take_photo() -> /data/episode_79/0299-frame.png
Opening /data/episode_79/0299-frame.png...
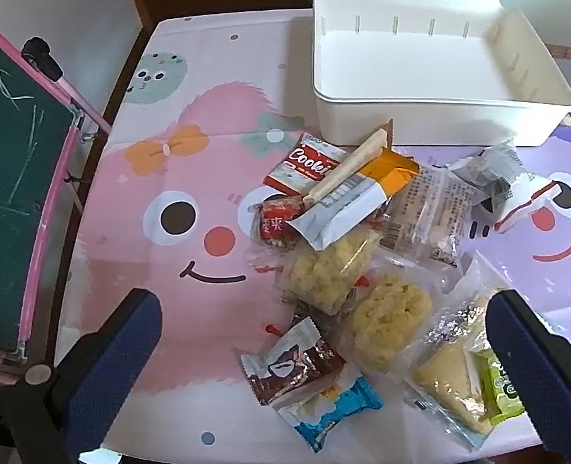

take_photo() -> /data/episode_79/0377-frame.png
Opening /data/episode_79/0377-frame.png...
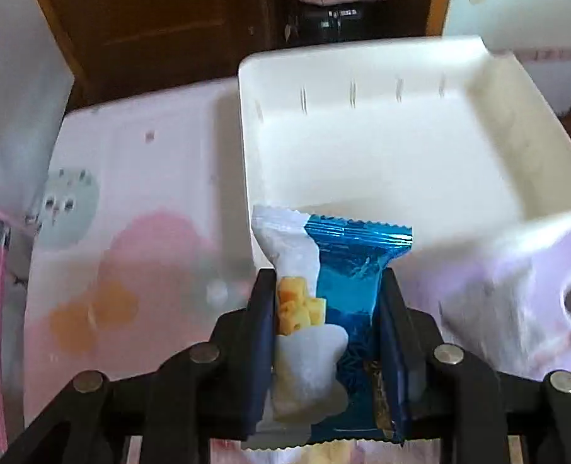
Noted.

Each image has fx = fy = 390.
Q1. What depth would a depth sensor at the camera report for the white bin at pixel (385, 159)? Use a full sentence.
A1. Measured from the camera, the white bin at pixel (385, 159) is 16.0 inches away.

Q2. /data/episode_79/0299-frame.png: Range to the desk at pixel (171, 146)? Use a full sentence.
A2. Looking through the camera, the desk at pixel (171, 146) is about 18.1 inches away.

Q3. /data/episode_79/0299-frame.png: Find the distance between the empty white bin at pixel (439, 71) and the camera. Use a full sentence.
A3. The empty white bin at pixel (439, 71) is at a depth of 19.0 inches.

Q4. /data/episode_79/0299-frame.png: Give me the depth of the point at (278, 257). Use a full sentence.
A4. The point at (278, 257) sits 15.1 inches from the camera.

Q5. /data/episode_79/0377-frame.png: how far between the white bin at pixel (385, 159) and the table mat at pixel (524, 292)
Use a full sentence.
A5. Between the white bin at pixel (385, 159) and the table mat at pixel (524, 292), the distance is 8.2 inches.

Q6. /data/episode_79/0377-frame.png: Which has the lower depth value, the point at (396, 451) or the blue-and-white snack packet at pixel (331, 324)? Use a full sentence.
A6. Weighing the point at (396, 451) against the blue-and-white snack packet at pixel (331, 324) for camera distance, the nearer is the blue-and-white snack packet at pixel (331, 324).

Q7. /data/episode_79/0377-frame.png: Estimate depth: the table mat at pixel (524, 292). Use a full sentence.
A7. The table mat at pixel (524, 292) has a depth from the camera of 10.6 inches.

